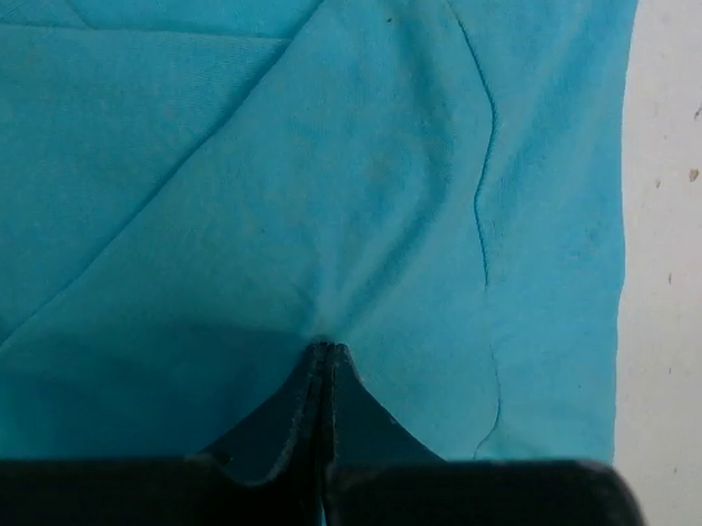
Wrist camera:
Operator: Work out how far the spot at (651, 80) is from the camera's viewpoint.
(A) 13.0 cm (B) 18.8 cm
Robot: (B) 18.8 cm
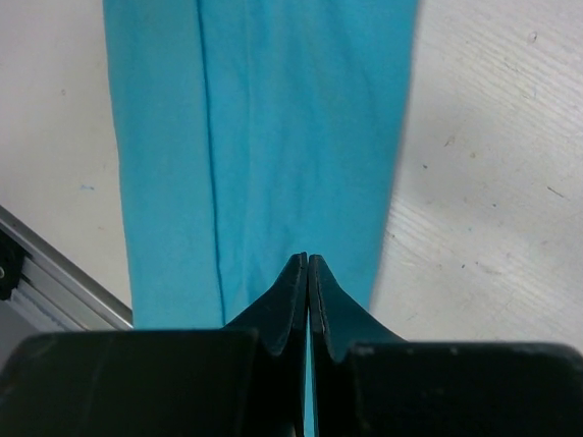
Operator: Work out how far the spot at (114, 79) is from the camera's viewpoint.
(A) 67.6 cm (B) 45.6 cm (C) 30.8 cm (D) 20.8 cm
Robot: (C) 30.8 cm
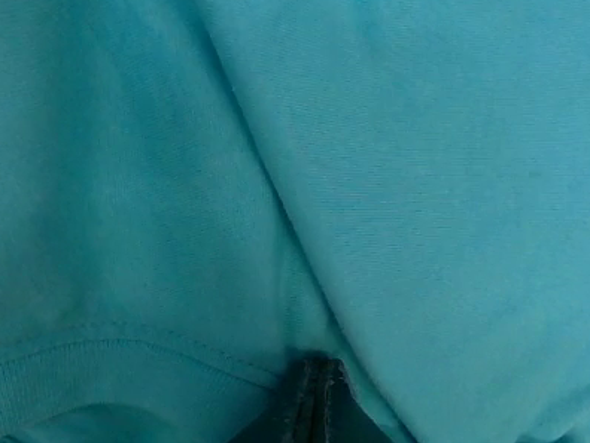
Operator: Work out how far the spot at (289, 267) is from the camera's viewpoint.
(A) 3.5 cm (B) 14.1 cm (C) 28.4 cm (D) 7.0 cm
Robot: (B) 14.1 cm
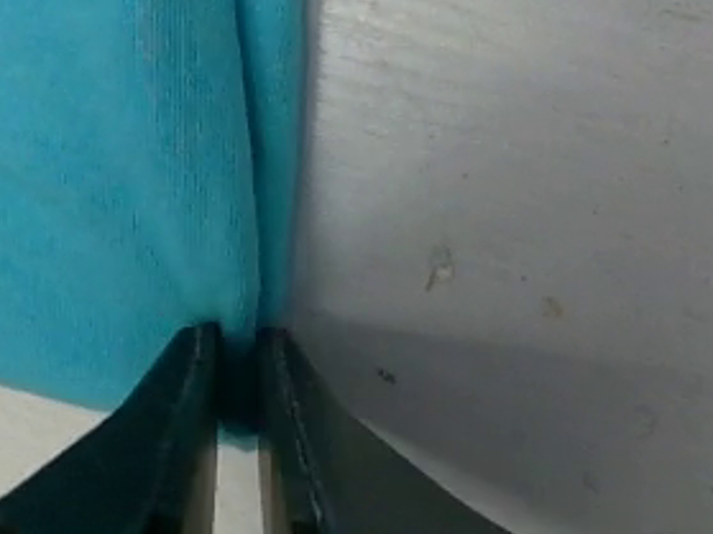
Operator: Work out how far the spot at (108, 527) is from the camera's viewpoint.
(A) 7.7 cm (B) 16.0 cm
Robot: (A) 7.7 cm
